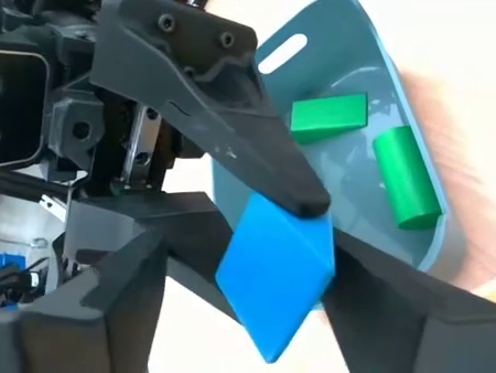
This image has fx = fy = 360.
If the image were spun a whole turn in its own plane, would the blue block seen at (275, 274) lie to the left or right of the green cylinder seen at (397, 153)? Left.
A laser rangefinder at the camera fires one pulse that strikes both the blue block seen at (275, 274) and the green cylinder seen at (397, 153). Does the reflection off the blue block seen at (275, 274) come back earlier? Yes.
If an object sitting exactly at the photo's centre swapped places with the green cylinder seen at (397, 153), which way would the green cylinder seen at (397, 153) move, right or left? Left.
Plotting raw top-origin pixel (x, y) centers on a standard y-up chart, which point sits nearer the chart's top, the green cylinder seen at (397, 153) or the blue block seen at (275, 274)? The blue block.
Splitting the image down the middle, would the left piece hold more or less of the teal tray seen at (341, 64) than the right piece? Less.
